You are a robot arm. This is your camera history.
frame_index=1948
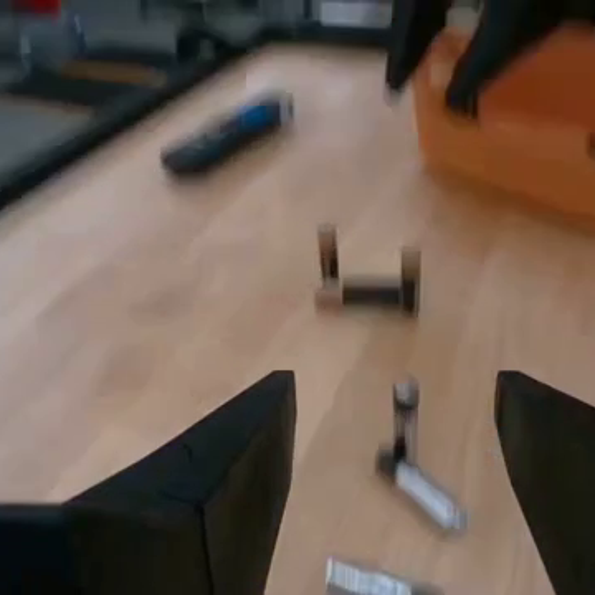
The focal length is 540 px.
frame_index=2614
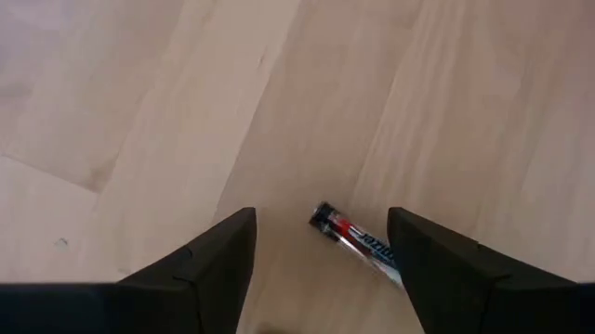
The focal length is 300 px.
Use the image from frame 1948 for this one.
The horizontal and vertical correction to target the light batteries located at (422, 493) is 1 inch right and 4 inches down.
